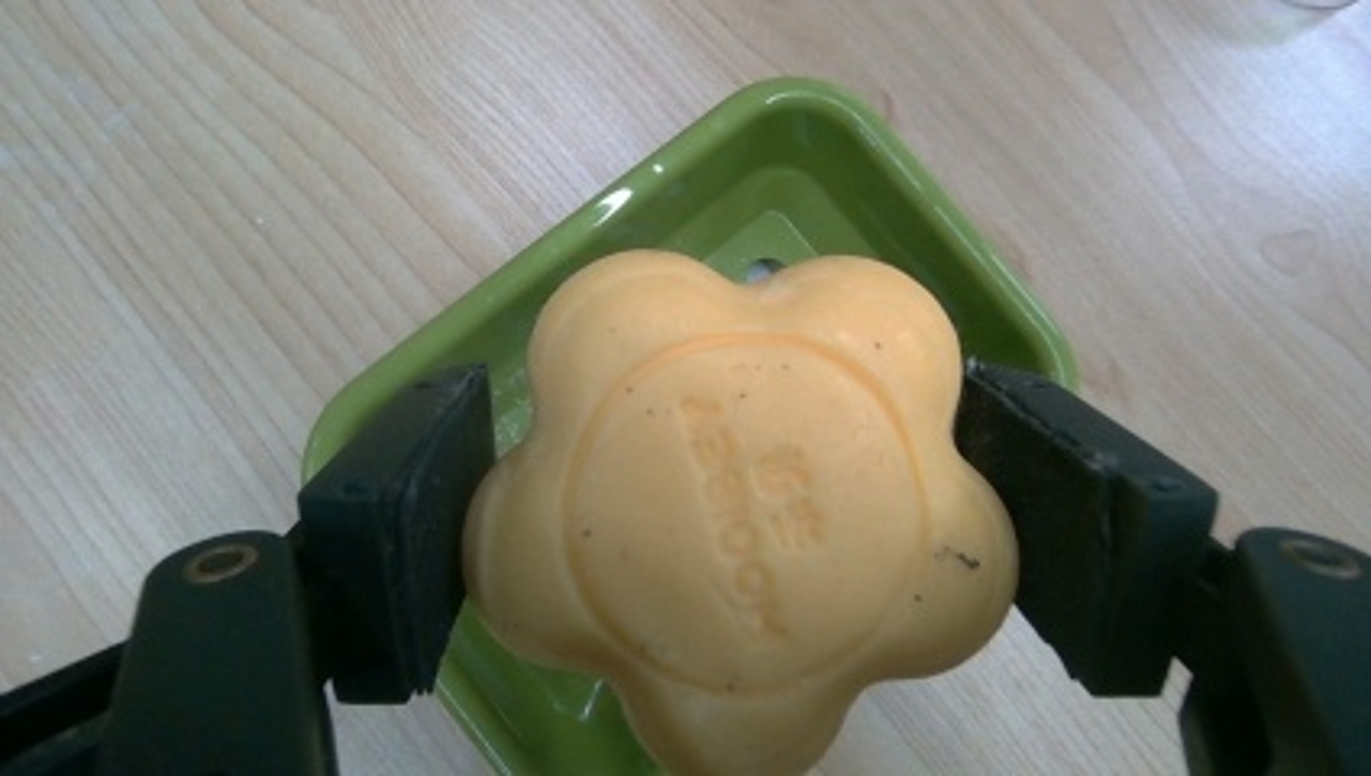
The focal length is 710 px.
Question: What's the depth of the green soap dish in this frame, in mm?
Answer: 151 millimetres

